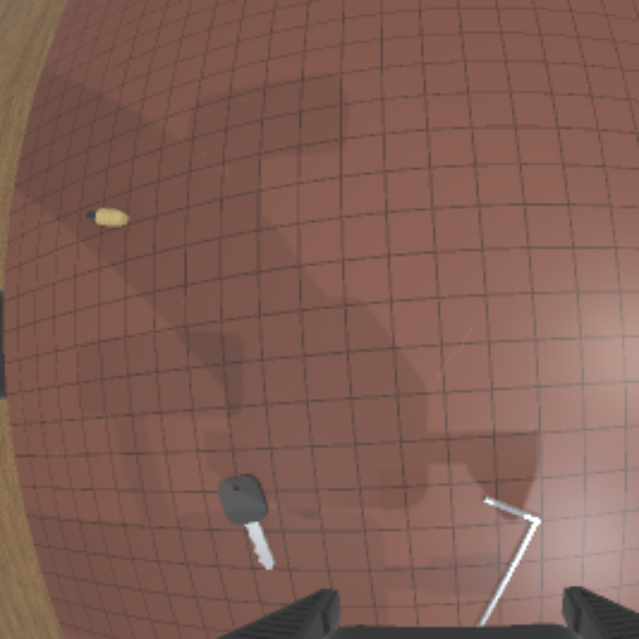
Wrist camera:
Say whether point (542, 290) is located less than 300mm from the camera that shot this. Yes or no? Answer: yes
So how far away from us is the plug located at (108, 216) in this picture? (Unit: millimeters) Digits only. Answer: 234
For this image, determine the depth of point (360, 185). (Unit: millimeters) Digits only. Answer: 204
